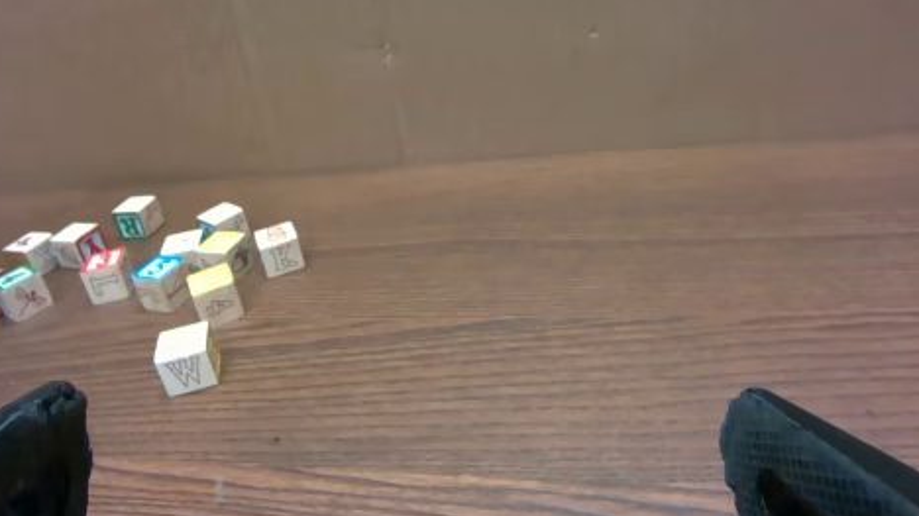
[request] What sign is the pale picture cube near (x=275, y=238)'s horizontal offset from centre if leftward counts as positive, positive or negative?
[reply] Positive.
[request] To get the whitish wooden cube near (x=187, y=358) farther from the gripper, should someone slide it left or right in the camera image?
[reply] Left.
[request] If this photo were rotated a quarter turn clockwise, which part would the pale picture cube near (x=275, y=238) end up in, top or bottom?
[reply] Top.
